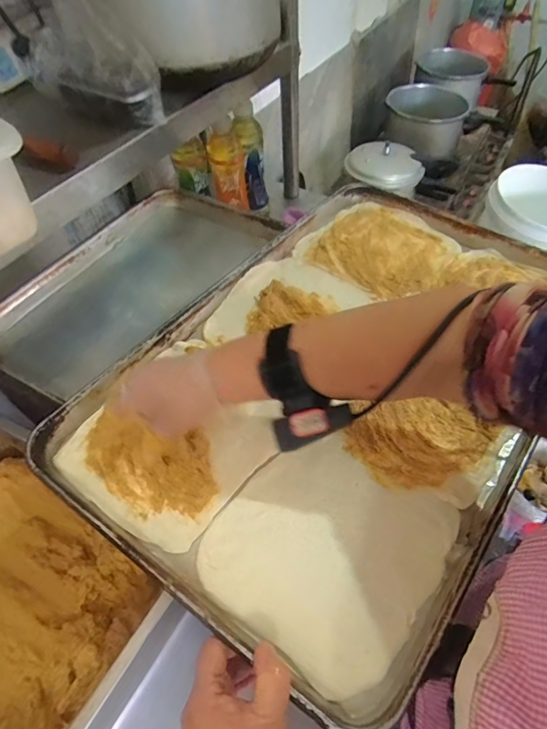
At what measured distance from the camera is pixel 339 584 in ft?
1.093

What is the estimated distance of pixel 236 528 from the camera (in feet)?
1.201

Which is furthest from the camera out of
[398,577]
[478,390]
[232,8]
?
[232,8]

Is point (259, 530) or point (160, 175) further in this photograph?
point (160, 175)

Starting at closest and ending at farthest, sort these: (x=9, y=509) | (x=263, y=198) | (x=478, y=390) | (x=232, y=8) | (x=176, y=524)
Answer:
(x=478, y=390)
(x=176, y=524)
(x=9, y=509)
(x=232, y=8)
(x=263, y=198)

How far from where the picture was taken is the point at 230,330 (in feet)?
1.729

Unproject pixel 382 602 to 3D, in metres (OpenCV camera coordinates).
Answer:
(0.089, 0.195, 0.320)

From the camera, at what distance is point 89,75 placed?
635 mm

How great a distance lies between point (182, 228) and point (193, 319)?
24.3 cm

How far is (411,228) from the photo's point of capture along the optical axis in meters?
0.649

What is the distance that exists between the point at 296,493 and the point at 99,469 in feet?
0.628

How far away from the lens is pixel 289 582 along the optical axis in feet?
1.107

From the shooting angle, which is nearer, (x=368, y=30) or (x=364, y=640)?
(x=364, y=640)

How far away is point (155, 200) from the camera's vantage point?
0.751 metres

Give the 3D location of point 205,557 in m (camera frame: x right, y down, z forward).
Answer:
(-0.057, 0.167, 0.355)

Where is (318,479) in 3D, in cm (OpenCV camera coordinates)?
(4.4, 11.3, 39.8)

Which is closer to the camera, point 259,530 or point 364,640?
point 364,640

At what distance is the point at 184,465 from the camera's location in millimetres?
409

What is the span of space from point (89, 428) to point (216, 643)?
0.803 feet

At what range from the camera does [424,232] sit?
64.3cm

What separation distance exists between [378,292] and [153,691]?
54.4 cm

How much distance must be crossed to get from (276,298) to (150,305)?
196mm

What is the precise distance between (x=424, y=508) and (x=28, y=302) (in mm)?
568
